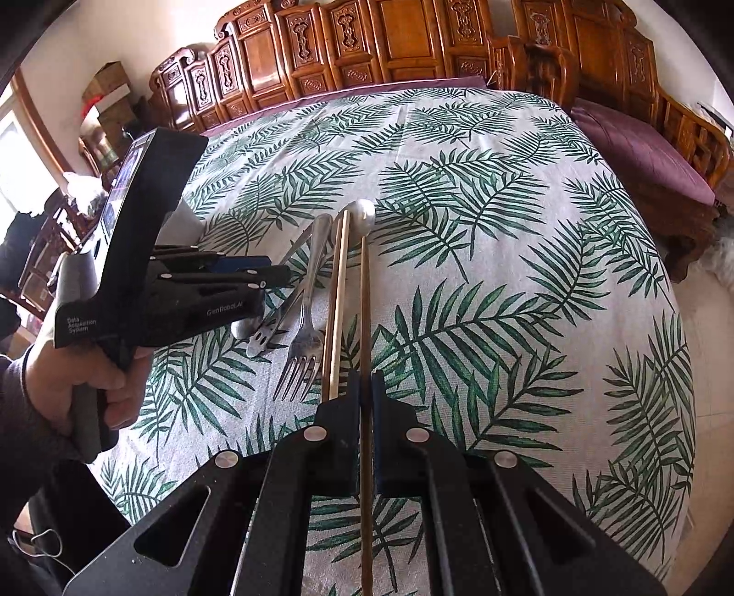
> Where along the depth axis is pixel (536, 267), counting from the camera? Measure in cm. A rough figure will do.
19 centimeters
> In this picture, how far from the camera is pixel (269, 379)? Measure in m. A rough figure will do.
0.19 meters
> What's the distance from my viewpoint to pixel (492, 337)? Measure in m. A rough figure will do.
0.17 meters
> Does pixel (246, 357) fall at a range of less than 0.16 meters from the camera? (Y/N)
N
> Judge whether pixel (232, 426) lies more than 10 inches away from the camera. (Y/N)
N
